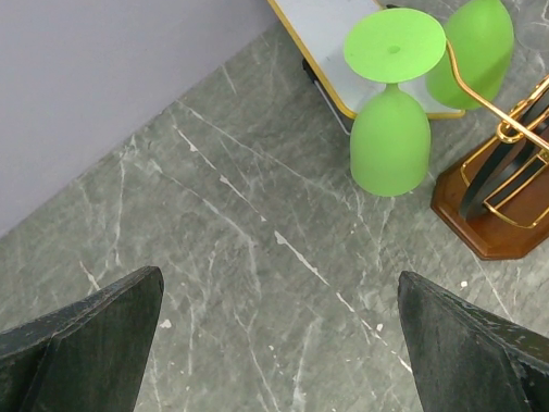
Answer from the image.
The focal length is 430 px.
Can you measure point x=270, y=202 to point x=463, y=328? Use centimetres. Tell me briefly.
=> Straight-line distance, point x=270, y=202 to point x=463, y=328: 48 centimeters.
closest to cam between point x=463, y=328 and point x=237, y=266? Use a full sentence.
=> Comparing point x=463, y=328 and point x=237, y=266, the smaller distance from the camera belongs to point x=463, y=328.
What distance is point x=333, y=122 from the camera at? Use centimetres. Use a full sentence.
=> Point x=333, y=122 is at a depth of 61 centimeters.
Is point x=294, y=2 more distant from the camera than 32 centimeters? Reply YES or NO.
=> YES
